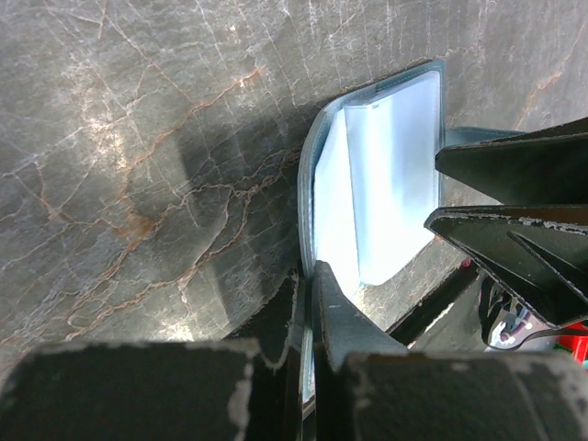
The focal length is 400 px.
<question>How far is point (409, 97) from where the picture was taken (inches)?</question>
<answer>7.4 in</answer>
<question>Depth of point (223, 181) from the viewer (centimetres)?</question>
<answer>14.4 cm</answer>
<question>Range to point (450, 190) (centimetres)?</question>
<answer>26.5 cm</answer>
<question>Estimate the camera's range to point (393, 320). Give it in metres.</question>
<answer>0.262 m</answer>
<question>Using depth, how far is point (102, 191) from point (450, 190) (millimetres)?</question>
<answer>219 mm</answer>
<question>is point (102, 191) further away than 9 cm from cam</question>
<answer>yes</answer>
